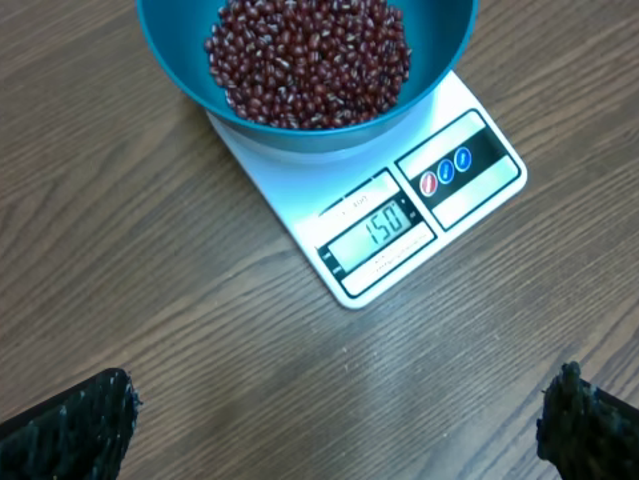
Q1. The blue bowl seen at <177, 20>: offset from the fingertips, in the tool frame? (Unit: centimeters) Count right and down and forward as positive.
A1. -9.2, -7.8, 19.2

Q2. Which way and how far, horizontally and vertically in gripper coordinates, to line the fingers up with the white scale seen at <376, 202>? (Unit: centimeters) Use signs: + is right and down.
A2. 1.8, 2.5

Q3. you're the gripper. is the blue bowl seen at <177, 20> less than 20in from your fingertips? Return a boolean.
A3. True

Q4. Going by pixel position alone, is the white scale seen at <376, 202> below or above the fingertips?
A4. Above

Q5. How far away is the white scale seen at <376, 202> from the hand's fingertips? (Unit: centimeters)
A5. 18.8

